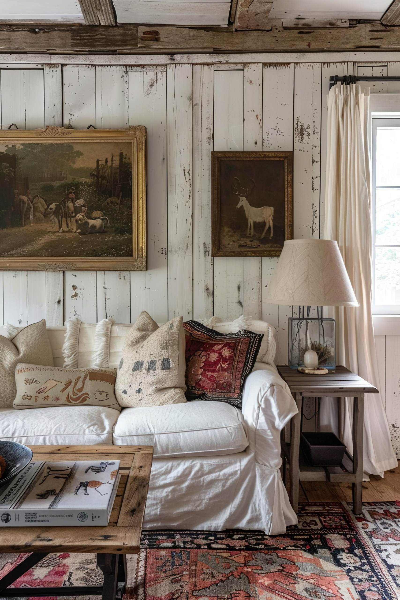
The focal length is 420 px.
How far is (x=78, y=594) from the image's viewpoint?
1.27 m

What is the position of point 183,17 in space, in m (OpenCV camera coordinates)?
(-0.10, -1.73, 2.58)

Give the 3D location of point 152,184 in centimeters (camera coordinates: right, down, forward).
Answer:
(-31, -76, 275)

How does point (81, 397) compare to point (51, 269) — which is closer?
point (81, 397)

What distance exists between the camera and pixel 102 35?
2666mm

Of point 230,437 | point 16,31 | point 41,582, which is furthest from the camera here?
point 16,31

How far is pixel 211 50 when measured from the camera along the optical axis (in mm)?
2688

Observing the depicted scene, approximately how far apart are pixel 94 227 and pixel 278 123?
4.52 feet

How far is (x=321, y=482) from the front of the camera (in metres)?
2.47

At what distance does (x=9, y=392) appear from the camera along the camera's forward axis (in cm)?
219

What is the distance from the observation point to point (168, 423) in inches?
75.3

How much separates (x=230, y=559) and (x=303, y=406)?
1.25m

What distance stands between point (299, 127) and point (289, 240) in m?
0.80

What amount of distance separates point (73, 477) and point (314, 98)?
103 inches

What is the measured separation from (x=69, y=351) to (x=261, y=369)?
111 cm

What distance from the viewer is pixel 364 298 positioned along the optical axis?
104 inches

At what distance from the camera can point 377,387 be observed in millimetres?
2648

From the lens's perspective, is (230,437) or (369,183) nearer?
(230,437)

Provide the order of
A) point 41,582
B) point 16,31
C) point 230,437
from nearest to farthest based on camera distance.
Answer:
point 41,582 < point 230,437 < point 16,31

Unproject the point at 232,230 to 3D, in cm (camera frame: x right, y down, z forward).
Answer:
(21, -45, 274)

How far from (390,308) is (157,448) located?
1850 mm

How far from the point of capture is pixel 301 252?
2.24 m
